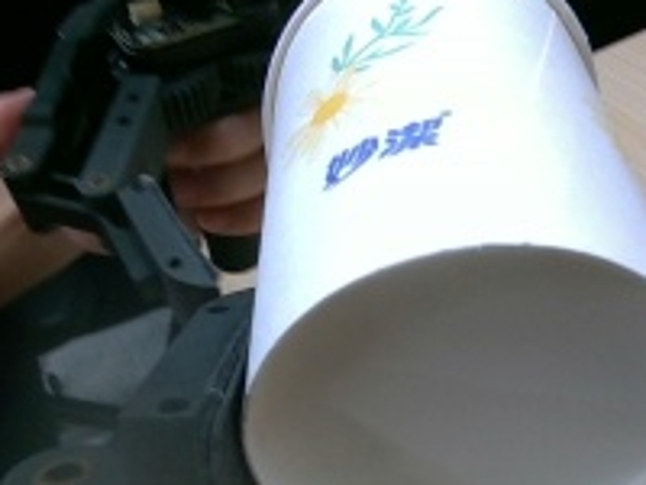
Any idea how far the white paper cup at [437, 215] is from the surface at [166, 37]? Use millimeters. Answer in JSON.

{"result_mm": 166}

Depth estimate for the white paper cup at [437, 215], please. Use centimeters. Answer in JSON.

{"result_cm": 5.9}

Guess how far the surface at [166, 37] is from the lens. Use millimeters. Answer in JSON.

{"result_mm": 206}

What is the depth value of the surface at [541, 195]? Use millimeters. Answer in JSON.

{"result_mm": 60}

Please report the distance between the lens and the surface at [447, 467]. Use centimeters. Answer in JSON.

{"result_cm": 7.1}

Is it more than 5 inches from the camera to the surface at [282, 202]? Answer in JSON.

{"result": false}

